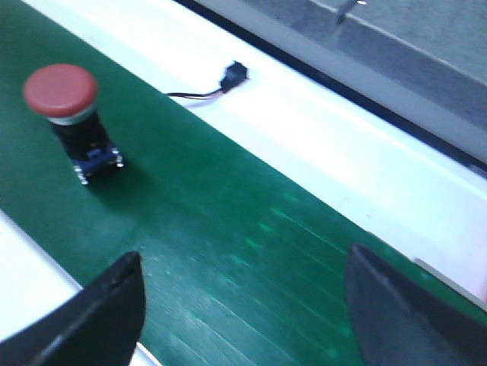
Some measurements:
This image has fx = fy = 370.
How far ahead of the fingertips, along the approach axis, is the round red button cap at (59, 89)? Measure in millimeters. 99 millimeters more.
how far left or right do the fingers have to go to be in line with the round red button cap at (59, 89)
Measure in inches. From here, 4 inches to the left.
